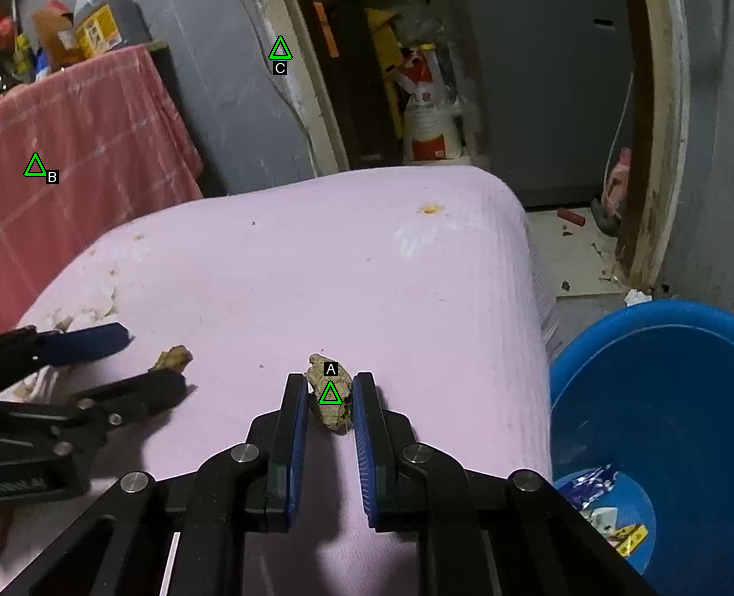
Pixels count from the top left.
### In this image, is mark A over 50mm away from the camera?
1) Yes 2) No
1

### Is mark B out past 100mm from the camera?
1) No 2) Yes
2

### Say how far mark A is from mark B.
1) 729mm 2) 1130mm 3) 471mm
3

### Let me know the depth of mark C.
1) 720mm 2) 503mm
2

